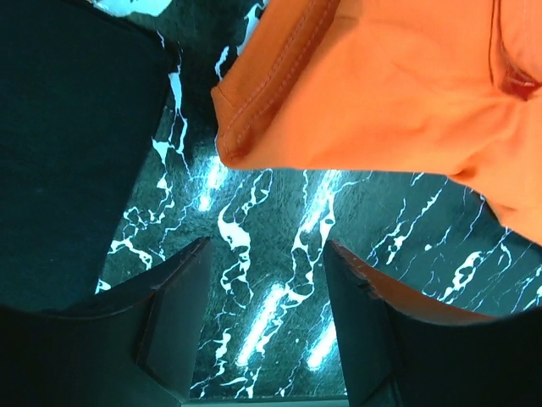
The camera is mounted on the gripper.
Where is the orange cloth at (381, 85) left-right relative to the gripper fingers, and how far? Answer in a sentence.
The side-to-side move that centers the gripper on the orange cloth is 5.5 cm right.
Can you tell how far the orange cloth is from the camera? Answer in a sentence.
Relative to the camera, the orange cloth sits at a depth of 16.1 cm.
